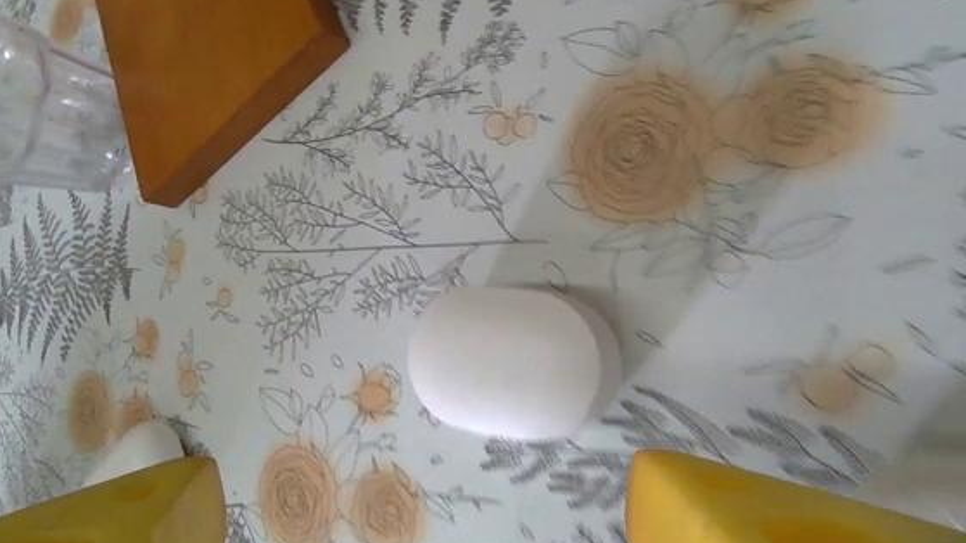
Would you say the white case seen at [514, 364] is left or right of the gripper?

right

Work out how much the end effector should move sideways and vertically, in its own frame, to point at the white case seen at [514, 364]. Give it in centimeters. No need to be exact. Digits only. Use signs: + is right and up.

[2, -4]

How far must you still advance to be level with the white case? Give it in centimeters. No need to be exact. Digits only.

8

